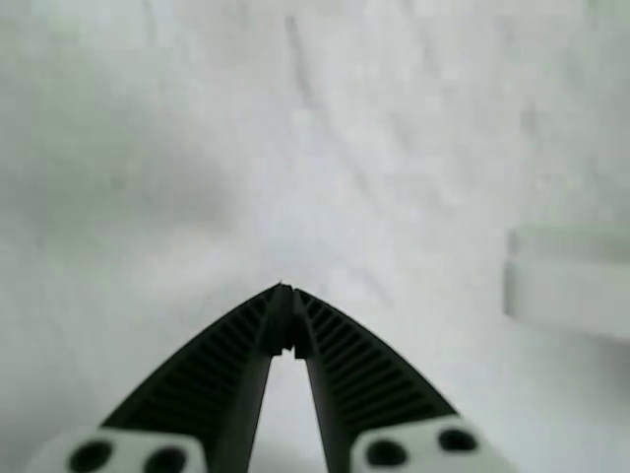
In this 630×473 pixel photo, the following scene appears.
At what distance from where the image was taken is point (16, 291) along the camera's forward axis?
161 millimetres

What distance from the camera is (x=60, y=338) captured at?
0.17 metres

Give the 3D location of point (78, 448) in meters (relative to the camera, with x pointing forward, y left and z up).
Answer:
(0.071, 0.038, -0.034)

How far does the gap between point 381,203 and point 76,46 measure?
0.330ft

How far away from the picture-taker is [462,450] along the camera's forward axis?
75 millimetres

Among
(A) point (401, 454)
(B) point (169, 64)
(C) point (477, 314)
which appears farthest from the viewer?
(C) point (477, 314)

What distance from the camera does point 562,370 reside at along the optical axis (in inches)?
7.04

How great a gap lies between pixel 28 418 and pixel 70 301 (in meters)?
0.07

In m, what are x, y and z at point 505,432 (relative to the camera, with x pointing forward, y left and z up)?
(0.194, -0.083, -0.085)

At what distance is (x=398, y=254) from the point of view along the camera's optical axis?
0.16 metres

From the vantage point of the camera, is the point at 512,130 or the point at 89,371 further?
the point at 89,371

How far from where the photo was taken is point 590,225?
0.15 metres

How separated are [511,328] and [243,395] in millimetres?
120

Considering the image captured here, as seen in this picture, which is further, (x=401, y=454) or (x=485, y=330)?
(x=485, y=330)

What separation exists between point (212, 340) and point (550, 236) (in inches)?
4.68

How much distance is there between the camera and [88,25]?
0.400 ft

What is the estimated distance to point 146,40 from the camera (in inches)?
4.88

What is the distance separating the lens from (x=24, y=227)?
150mm

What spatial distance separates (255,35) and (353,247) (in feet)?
0.24

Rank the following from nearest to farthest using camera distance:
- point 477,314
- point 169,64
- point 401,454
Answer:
point 401,454 → point 169,64 → point 477,314

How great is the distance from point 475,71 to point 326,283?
0.274ft

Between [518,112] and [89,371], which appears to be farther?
[89,371]

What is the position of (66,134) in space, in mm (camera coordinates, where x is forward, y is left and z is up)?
(136, 75, 31)
